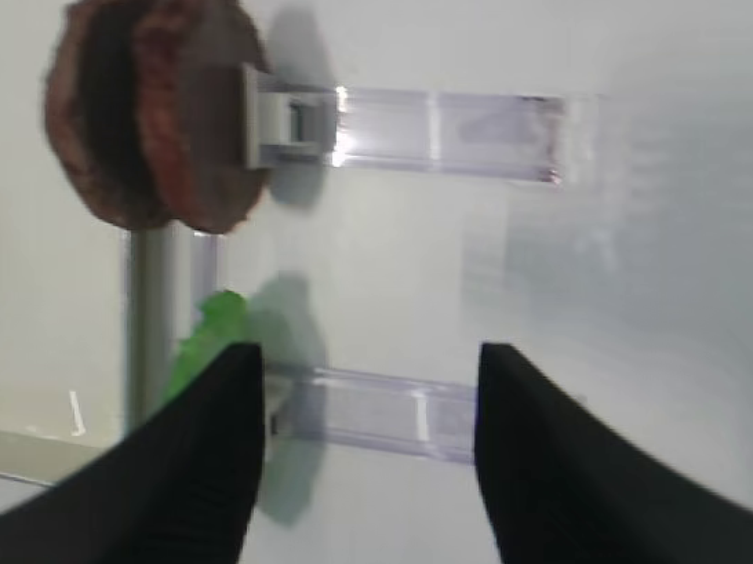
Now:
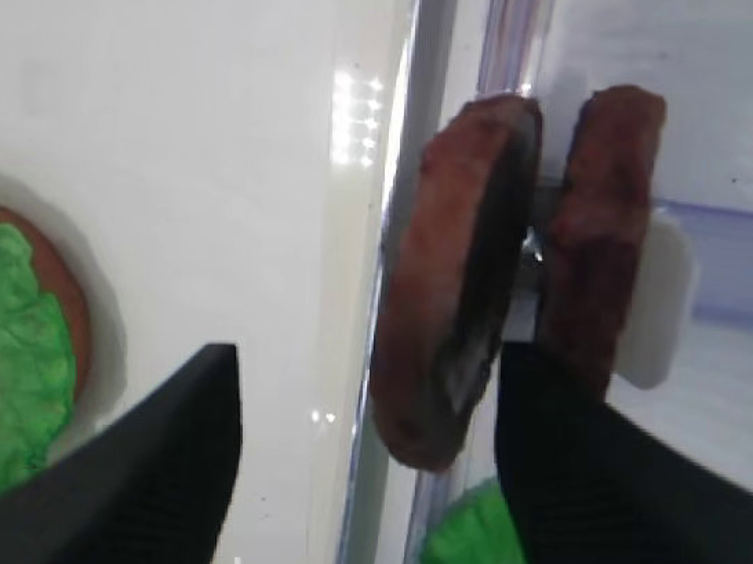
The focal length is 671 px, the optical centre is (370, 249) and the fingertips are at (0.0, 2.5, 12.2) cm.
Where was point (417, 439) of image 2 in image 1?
[79, 174]
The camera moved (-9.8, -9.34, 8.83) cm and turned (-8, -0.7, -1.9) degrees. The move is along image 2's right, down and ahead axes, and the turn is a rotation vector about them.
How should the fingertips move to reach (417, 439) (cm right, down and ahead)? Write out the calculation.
Same point in image 1: (79, 174)
Lens distortion: small
Corrected for the turn = (79, 174) rotated by (8, 0.7, 1.9) degrees = (85, 68)
Parallax in y = 68 - 439 = -371 px
Pixels from centre = 68 - 249 = -181 px
Depth = (focal length · move down - pixels from centre · move ahead) / parallax = (671 · (-9.34) - (-181) · 8.83) / (-371) = (-6267.14 - (-1598.23)) / (-371) = -4668.91 / (-371) = 12.6 cm
Right of the camera = (x - centre x) · depth / focal length = (417 - 370) · 12.6 / 671 = 0.9 cm
Down from the camera = (y - centre y) · depth / focal length = (439 - 249) · 12.6 / 671 = 3.6 cm
Offset = (right, down, depth) - fingertips = (0.9, 3.6, 12.6) - (0.0, 2.5, 12.2) = (0.9, 1.1, 0.4) cm
Between the fingers? maybe
